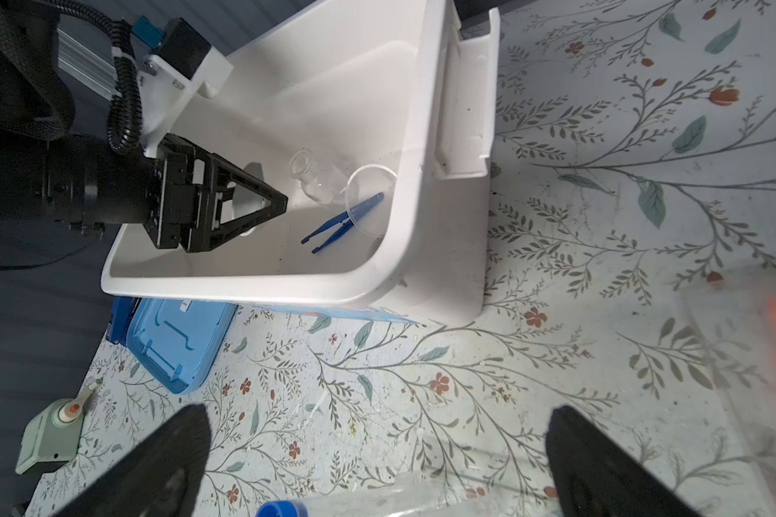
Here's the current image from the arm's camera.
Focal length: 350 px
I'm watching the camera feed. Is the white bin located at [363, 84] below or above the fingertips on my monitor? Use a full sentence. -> In the photo, the white bin located at [363, 84] is above the fingertips.
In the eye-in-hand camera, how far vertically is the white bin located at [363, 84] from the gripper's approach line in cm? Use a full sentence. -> In the gripper frame, the white bin located at [363, 84]'s up/down displacement from the approach line is 5.0cm up.
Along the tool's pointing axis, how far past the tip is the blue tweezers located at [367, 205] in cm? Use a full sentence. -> The approach depth from the fingertips to the blue tweezers located at [367, 205] is about 30.6cm.
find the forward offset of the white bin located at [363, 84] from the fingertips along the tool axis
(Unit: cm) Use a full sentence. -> Counting only the direction the gripper points, the white bin located at [363, 84] is ahead of the jaw tips by 30.1cm.
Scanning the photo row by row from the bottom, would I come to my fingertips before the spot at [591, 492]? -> No.
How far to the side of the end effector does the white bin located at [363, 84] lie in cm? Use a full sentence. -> The lateral move that lines the hand up with the white bin located at [363, 84] is 1.0cm left.
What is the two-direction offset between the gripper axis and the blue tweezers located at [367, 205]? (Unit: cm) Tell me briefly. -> It's 0.9cm left and 7.2cm down.
